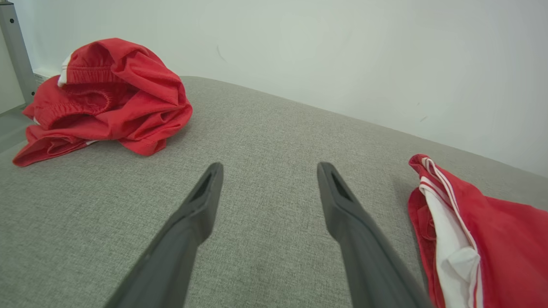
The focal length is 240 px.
- What distance separates the surface at 265,146 from the camera?
- The camera is 0.287 m from the surface at 265,146.
- What's the 3D distance the surface at 86,98 to the surface at 265,146?
- About 0.198 m, straight-line.
- which of the surface at 430,237 and the surface at 68,278 does the camera see from farther away
- The surface at 430,237, I'd say.
- The surface at 286,246: more than 0.1 m from the lens or not?
- yep
- Between the surface at 86,98 and the surface at 329,106, how much farther out is the latter?
- Roughly 0.384 m.
- Q: distance between the surface at 430,237 and the surface at 68,278?
- That's roughly 0.284 m.
- Quick sanity check: the surface at 401,61 more than 0.3 m out from the camera?
- yep
